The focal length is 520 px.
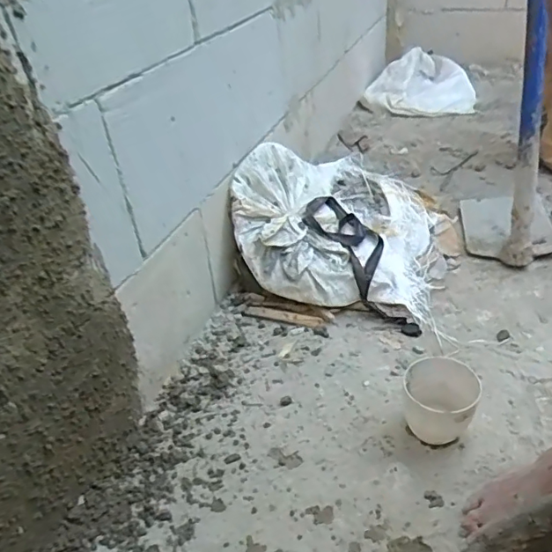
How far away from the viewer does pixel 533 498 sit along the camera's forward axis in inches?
20.46

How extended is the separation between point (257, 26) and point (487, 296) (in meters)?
0.651

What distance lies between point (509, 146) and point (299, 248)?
978mm

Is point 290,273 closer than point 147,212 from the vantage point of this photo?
No

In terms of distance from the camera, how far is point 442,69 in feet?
7.017

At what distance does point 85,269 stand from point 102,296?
4.5 centimetres

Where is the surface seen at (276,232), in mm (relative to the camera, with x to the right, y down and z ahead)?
(5, -70, 903)

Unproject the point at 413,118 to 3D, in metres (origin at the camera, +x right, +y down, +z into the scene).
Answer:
(0.483, -0.540, 1.829)

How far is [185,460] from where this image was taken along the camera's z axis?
26.87 inches

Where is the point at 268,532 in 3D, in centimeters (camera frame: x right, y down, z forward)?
(-0.8, 29.8, 58.1)

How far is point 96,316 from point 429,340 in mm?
503

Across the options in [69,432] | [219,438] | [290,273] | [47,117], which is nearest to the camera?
[47,117]

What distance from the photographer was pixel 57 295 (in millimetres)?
563

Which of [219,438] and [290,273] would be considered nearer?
[219,438]

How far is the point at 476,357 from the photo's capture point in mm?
772

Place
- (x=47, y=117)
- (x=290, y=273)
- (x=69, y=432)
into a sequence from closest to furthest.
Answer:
(x=47, y=117) → (x=69, y=432) → (x=290, y=273)

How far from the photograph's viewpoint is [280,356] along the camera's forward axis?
0.839 metres

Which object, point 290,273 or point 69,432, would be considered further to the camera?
point 290,273

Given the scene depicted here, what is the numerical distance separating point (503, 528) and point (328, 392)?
36.4 cm

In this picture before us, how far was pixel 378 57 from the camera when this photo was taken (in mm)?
2440

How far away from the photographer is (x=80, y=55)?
574mm

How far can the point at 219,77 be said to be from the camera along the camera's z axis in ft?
2.924

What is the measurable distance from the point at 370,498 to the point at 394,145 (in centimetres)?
123.1
